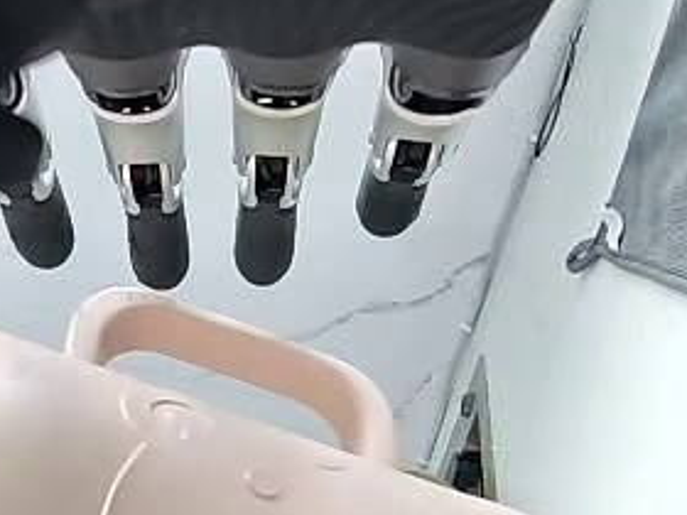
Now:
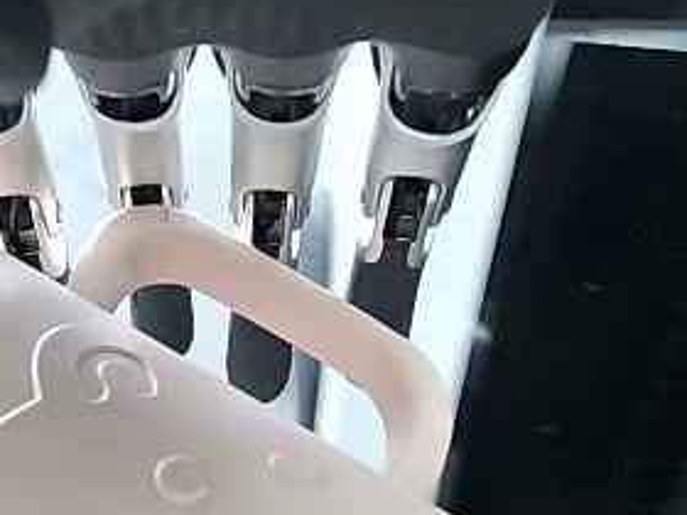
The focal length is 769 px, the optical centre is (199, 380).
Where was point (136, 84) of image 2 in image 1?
on the gripper
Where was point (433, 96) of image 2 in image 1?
on the gripper
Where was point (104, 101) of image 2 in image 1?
on the gripper
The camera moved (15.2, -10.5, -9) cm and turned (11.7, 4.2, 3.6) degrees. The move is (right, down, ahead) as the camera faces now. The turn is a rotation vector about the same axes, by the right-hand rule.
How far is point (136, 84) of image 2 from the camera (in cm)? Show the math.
In image 1: it moves with the camera, so can't triangulate
Depth ≈ 11.6 cm
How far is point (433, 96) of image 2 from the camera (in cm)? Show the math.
In image 1: it moves with the camera, so can't triangulate
Depth ≈ 10.9 cm
